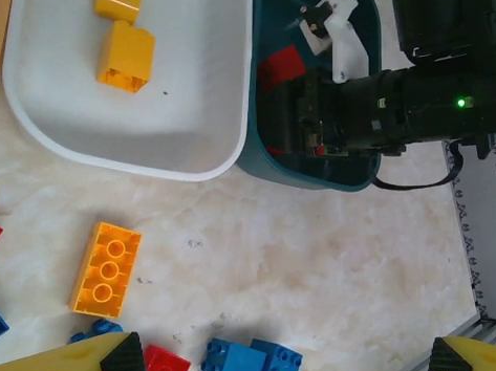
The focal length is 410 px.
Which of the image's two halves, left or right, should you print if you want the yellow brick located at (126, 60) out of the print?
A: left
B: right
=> B
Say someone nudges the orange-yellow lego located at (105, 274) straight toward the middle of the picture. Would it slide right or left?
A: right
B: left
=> A
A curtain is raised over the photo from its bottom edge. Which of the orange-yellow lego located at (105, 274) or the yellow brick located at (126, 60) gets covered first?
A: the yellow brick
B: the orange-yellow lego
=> B
